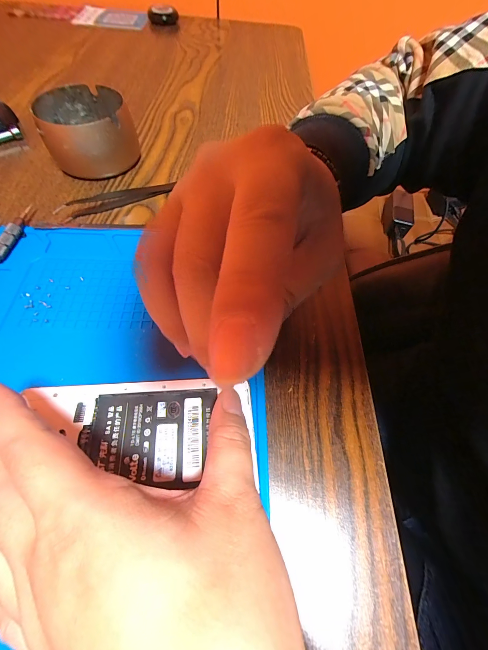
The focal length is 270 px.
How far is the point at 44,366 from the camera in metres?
0.178

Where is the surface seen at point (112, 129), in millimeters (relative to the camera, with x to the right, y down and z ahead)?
(-124, -184, 252)

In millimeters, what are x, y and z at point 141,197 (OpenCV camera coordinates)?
(-102, -127, 266)

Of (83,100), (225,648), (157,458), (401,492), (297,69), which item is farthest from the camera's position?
(297,69)

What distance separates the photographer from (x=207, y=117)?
0.351 meters

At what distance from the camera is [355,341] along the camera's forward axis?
0.651 ft

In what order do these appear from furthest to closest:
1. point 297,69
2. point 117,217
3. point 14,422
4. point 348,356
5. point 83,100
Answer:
1. point 297,69
2. point 83,100
3. point 117,217
4. point 348,356
5. point 14,422

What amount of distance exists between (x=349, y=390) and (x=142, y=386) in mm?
137

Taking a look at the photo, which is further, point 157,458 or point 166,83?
point 166,83

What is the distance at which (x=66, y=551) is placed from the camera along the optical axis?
87 millimetres

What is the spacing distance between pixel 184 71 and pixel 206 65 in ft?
0.125

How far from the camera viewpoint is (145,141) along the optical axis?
1.046 feet

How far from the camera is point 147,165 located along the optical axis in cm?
29.5

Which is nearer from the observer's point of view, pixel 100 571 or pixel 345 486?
pixel 100 571

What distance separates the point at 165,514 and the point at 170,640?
3.1cm

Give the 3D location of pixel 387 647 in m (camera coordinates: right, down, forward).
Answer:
(0.067, 0.151, 0.125)

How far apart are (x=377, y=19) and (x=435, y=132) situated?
458 millimetres

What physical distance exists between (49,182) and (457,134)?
38.2 centimetres

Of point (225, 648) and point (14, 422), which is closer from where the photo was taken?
point (225, 648)

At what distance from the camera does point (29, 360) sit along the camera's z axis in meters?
0.179

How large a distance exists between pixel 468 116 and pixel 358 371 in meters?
0.227

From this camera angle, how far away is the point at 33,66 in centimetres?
39.2

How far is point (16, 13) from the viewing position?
508mm
